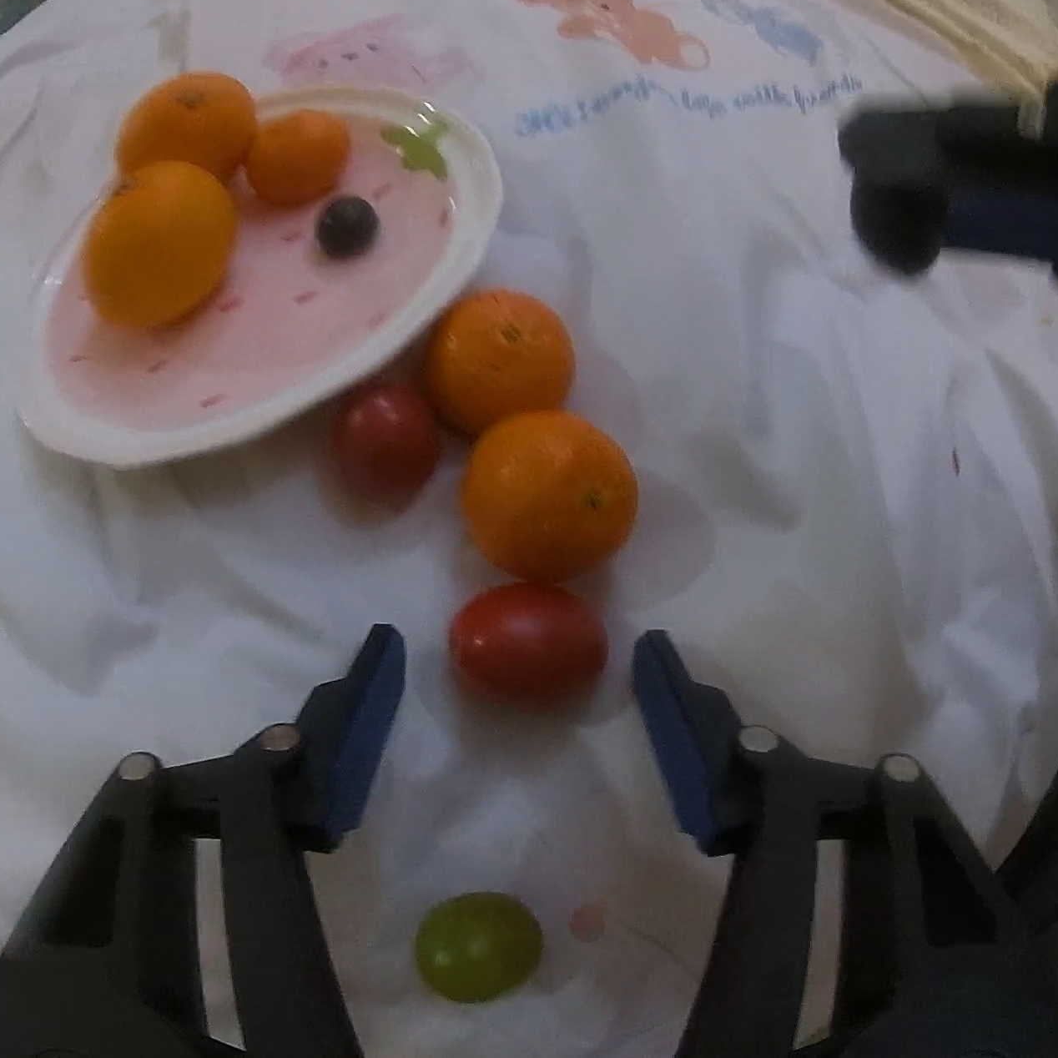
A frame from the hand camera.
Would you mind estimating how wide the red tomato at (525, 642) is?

approx. 1.5 inches

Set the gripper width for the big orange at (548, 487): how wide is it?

approx. 1.6 inches

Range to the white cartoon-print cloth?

approx. 5.4 inches

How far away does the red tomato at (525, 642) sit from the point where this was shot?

approx. 4.4 inches

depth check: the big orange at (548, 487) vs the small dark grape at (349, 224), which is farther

the small dark grape

